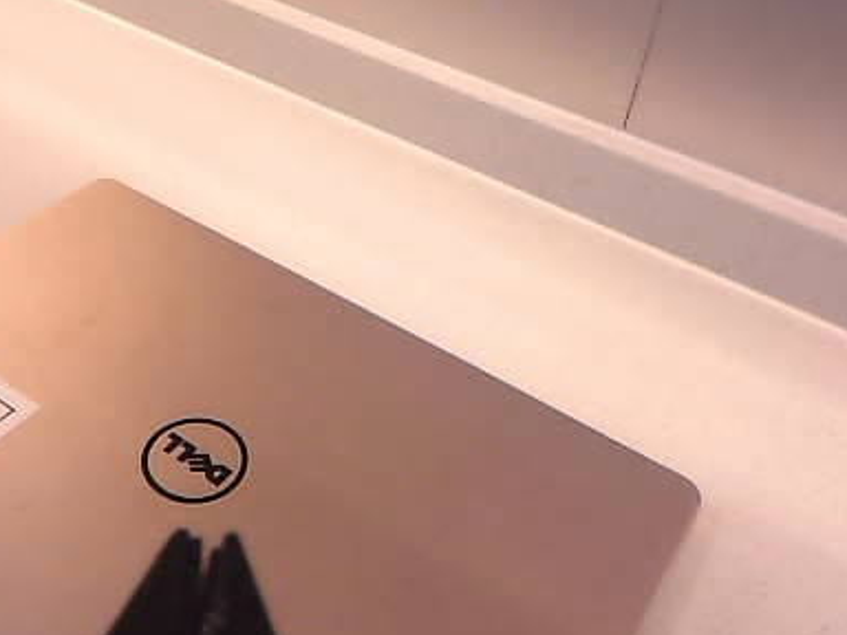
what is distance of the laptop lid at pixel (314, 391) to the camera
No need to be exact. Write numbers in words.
Four hundred fifteen millimetres
